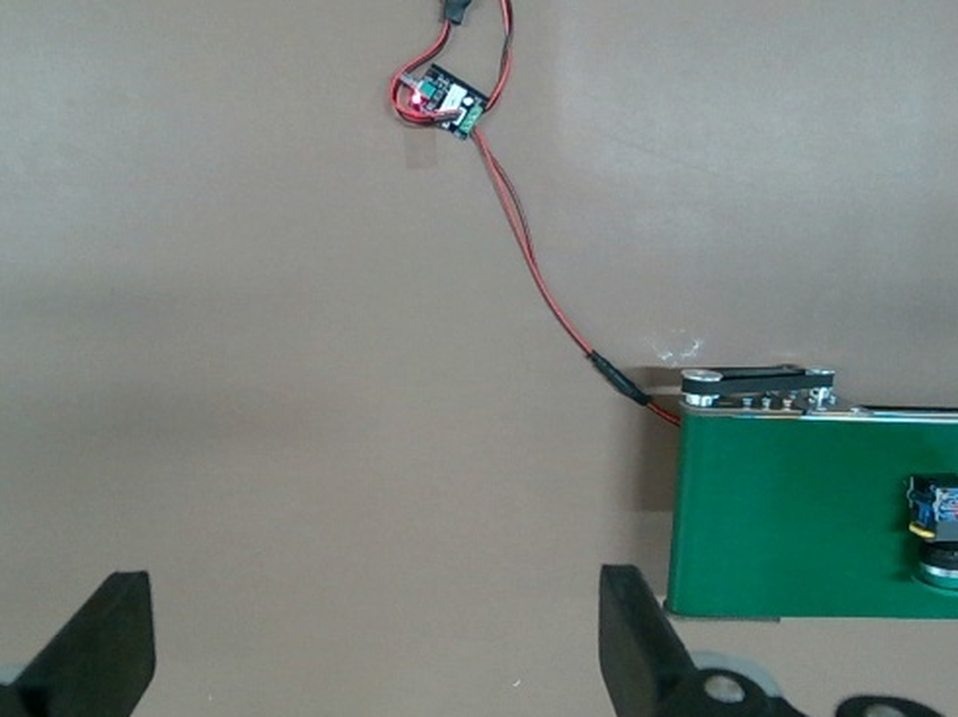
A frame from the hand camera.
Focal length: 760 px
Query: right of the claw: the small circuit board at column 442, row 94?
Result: Yep
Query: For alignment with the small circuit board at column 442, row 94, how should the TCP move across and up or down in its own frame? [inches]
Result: Right by 0.8 in / up by 6.9 in
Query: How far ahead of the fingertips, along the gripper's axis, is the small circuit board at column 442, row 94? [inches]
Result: 15.5 in
